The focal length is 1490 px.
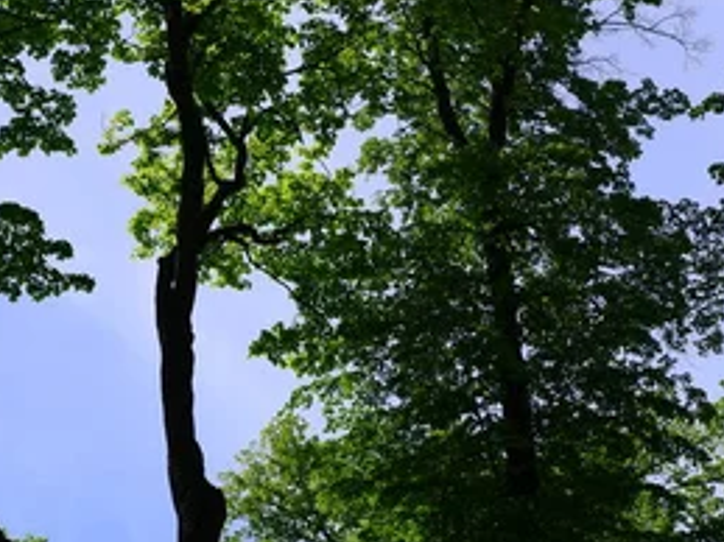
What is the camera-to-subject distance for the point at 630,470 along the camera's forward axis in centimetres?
2007

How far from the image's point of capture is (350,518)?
2298cm

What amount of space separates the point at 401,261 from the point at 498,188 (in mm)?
1635

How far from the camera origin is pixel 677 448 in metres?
20.9

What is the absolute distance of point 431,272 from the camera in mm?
20156

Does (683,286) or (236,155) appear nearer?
(236,155)

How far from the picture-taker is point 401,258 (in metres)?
20.0

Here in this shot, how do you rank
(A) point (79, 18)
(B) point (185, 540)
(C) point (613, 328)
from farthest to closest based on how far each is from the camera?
(C) point (613, 328), (A) point (79, 18), (B) point (185, 540)

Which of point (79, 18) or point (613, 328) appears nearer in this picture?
point (79, 18)

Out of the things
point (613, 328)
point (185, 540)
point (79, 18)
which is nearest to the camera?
point (185, 540)

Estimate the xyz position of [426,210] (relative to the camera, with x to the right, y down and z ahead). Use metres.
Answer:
(0.92, -0.85, 21.22)

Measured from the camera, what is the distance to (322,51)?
18.1 meters

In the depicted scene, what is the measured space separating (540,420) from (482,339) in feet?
4.78

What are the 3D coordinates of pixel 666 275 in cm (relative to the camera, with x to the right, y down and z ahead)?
(426, 6, 2064)

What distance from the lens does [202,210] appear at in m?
14.3

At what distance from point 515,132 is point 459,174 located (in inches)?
115

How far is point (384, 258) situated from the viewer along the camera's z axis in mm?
19391

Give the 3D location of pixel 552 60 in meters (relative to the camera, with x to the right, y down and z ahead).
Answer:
(2.80, -3.10, 21.96)

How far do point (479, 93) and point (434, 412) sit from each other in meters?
5.51

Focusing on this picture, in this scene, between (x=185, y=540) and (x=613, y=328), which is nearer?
(x=185, y=540)

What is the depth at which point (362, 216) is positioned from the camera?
19161 millimetres

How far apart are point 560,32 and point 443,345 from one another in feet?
15.3

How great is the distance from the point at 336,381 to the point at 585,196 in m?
4.47
